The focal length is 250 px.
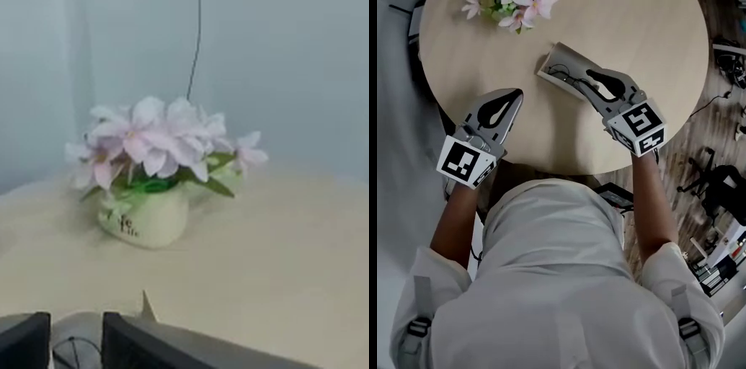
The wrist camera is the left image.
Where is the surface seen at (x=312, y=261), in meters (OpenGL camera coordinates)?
(0.176, -0.100, -0.351)

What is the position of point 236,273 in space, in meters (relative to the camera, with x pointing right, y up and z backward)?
(0.066, -0.105, -0.314)

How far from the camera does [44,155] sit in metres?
0.75

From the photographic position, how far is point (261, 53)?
4.063ft

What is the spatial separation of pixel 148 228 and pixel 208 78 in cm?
125.0

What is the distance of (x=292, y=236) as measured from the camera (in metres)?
0.40

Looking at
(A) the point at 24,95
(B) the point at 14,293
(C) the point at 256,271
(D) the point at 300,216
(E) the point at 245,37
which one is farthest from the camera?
(E) the point at 245,37

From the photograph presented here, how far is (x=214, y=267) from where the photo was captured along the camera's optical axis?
31.9cm

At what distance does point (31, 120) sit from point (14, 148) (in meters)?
0.11

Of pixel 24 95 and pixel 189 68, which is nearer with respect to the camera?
pixel 24 95

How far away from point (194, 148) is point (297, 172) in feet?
1.54

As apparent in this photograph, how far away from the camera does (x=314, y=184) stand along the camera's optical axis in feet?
1.94

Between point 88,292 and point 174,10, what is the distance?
122.9 centimetres

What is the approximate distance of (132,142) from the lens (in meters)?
0.23

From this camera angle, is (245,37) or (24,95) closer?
(24,95)

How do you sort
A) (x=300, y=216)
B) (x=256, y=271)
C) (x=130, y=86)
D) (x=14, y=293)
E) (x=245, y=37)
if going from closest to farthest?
(x=14, y=293), (x=256, y=271), (x=300, y=216), (x=130, y=86), (x=245, y=37)

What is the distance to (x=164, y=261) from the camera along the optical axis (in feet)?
1.04

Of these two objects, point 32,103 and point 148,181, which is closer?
point 148,181

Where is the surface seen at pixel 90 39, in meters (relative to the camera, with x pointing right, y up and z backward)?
(-0.261, 0.457, -0.700)

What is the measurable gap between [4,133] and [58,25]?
39.7 cm

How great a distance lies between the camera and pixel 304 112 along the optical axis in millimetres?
1271

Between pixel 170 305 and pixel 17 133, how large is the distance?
671mm

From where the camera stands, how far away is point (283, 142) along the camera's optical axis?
4.500 feet
